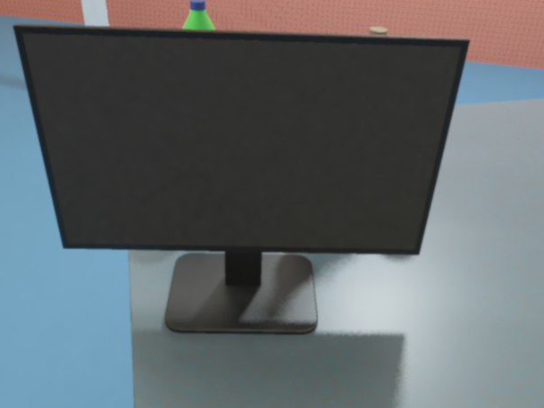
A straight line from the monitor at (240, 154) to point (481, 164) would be 70.1 cm long.
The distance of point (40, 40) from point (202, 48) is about 18.0 cm.
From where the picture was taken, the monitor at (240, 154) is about 72.0 cm away.
